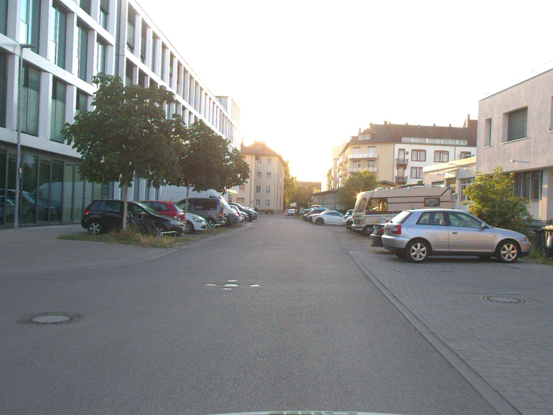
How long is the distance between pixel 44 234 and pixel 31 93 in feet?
23.7

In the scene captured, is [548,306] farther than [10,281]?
No

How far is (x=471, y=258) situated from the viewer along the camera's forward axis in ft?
51.9

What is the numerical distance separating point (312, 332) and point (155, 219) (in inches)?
601

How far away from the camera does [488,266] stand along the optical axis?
13.9 meters

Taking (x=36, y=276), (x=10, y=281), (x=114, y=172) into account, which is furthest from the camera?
(x=114, y=172)

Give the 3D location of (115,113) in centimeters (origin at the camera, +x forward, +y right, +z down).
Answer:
(1922, -552, -306)

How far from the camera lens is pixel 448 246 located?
15.2 m

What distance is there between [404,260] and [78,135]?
1311 centimetres

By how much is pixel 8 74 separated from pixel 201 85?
134ft

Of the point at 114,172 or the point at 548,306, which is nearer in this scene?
the point at 548,306

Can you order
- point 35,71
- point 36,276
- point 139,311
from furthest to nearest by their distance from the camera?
point 35,71 → point 36,276 → point 139,311

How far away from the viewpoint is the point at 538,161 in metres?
29.3

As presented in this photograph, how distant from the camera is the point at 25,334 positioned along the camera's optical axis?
6.42m

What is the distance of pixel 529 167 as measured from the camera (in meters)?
31.1

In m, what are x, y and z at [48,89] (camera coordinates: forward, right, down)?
(25.51, -10.37, -5.11)

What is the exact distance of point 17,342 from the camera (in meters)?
6.05

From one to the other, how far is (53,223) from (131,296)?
2025cm

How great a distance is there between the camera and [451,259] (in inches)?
615

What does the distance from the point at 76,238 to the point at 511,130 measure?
84.4 ft

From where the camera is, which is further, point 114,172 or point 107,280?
point 114,172

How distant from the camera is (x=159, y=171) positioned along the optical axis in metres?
19.9

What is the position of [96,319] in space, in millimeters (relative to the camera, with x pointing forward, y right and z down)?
(7246, -2323, 1377)
